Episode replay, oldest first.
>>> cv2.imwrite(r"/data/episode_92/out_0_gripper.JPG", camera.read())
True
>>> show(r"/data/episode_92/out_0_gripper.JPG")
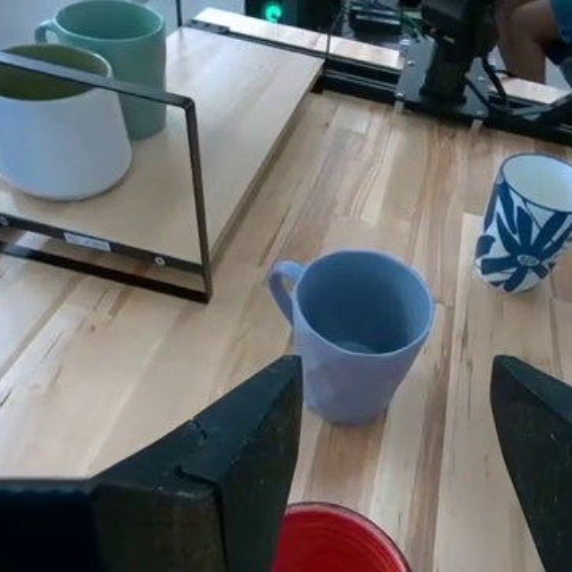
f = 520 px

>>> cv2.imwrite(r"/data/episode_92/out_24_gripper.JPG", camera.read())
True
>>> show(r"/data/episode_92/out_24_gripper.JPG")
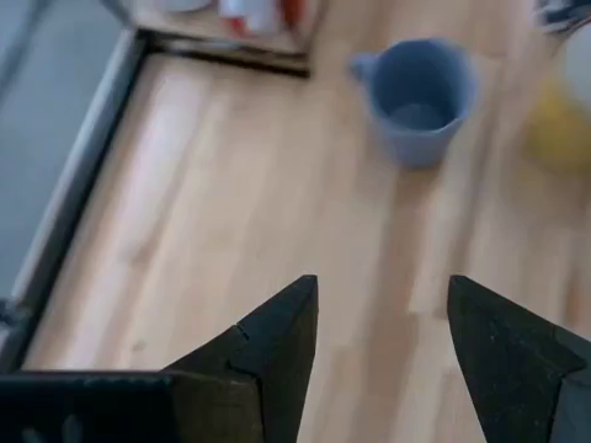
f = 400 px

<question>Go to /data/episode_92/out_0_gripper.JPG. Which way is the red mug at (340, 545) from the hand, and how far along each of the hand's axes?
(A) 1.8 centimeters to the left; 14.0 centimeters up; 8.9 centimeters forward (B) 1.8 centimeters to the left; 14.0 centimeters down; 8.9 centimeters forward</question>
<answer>(B)</answer>
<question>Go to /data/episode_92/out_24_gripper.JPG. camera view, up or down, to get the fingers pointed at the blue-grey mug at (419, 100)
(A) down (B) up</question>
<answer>(B)</answer>
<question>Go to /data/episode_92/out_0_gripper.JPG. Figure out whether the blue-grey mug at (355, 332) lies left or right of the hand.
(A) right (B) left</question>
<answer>(B)</answer>
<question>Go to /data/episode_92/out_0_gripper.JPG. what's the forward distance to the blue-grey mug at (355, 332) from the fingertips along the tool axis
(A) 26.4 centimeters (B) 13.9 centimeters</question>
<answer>(A)</answer>
